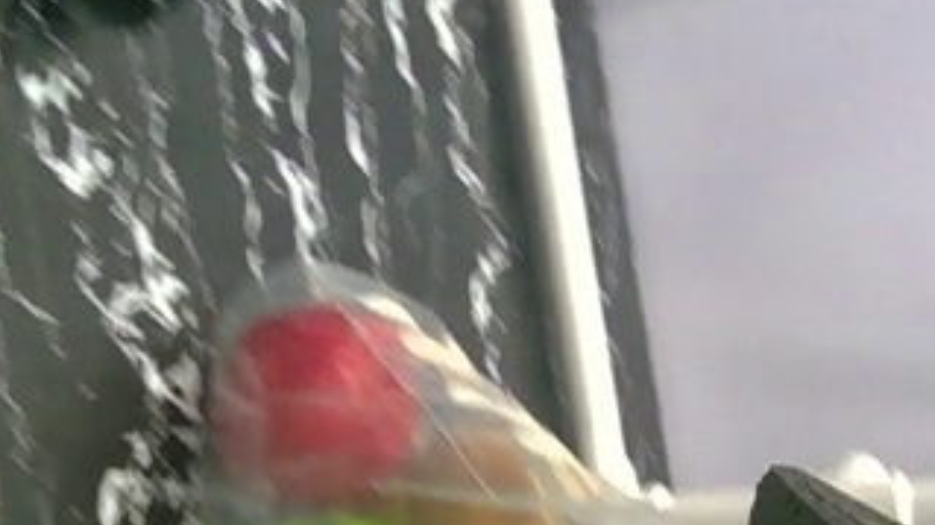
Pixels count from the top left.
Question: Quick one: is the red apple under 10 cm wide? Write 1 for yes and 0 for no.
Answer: 1

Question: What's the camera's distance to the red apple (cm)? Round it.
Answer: It's 41 cm away.

